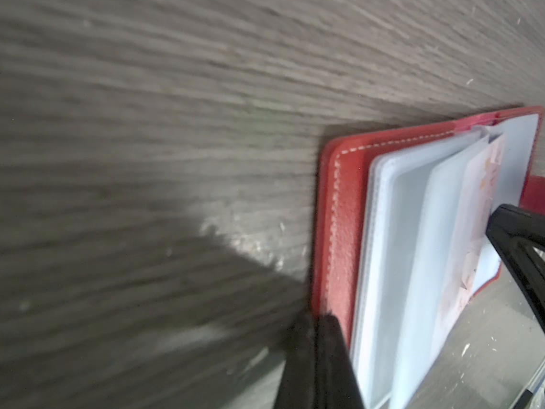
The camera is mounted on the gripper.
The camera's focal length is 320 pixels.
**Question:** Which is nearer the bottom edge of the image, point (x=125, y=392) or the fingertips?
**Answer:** Point (x=125, y=392) is closer to the bottom edge than the fingertips.

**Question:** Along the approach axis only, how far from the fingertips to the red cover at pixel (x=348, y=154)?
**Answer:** 11mm.

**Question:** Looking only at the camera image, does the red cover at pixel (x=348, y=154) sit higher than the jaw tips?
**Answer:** Yes.

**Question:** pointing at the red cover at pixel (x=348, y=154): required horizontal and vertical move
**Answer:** Needs 11mm right and 52mm up to point at the red cover at pixel (x=348, y=154).

